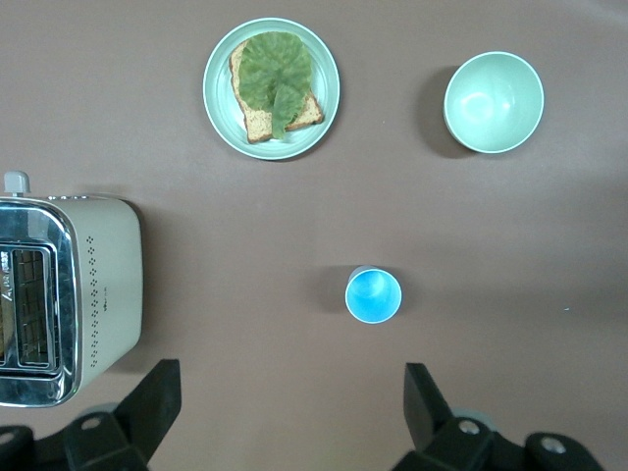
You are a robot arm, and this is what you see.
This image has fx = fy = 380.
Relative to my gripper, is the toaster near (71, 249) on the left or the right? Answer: left
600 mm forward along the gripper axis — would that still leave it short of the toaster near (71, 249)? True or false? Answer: False
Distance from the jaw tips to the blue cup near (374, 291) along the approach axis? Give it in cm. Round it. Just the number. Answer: 42
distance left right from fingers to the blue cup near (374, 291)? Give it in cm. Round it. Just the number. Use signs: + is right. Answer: 10
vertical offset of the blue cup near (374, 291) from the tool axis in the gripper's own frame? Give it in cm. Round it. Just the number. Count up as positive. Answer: -6
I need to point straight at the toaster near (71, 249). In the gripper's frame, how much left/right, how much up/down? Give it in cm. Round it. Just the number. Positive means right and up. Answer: (-27, 3)
